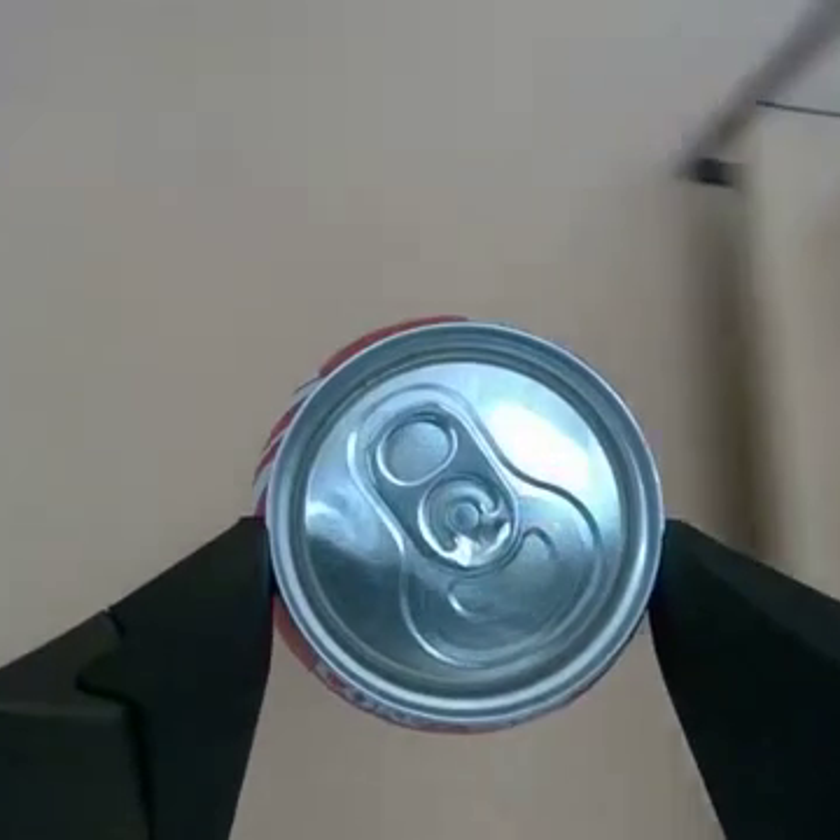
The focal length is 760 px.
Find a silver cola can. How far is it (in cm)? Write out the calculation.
Location: (458, 493)
Edge pixels: (429, 320), (496, 728)
Size in pixels = √((496 - 429)² + (728 - 320)²) = 413 px
Real size ≈ 5.3 cm
Distance = focal length · real size / size in pixels = 760 · 5.3 / 413 = 9.8 cm
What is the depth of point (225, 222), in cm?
29.5
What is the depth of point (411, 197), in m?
0.313
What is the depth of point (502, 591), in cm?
9.7
